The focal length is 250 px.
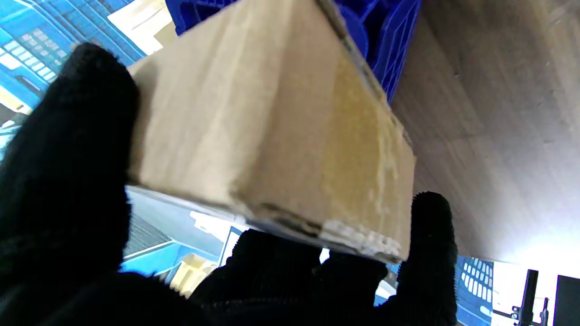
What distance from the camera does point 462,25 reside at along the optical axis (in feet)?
0.80

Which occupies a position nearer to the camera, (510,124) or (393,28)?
(393,28)

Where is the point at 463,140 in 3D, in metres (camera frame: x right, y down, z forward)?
(0.255, -0.037, 0.339)

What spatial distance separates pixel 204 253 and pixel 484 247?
0.53 m

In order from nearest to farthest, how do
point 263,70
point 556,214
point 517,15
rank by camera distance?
point 263,70, point 517,15, point 556,214

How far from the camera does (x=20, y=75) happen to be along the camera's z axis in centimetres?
26.7

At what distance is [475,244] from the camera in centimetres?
49.6

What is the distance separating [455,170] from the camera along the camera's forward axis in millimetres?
384

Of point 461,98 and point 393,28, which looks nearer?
point 393,28

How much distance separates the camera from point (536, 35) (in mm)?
218

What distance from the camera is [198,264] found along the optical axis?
35.6cm

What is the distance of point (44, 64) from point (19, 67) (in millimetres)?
24

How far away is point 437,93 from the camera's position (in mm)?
309

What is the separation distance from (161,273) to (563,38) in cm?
49.0

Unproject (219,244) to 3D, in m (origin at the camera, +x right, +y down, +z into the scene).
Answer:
(-0.091, 0.120, 0.382)

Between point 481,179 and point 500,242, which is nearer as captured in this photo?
point 481,179

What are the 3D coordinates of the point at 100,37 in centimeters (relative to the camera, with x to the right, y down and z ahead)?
(-24.7, -18.0, 34.1)

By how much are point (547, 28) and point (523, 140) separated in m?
0.14

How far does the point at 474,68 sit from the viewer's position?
265 millimetres

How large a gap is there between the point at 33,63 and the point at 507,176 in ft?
2.03

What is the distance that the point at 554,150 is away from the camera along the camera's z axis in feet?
0.93

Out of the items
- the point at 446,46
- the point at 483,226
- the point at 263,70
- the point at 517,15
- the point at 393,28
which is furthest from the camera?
the point at 483,226

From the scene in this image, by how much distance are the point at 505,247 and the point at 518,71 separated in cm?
36.7
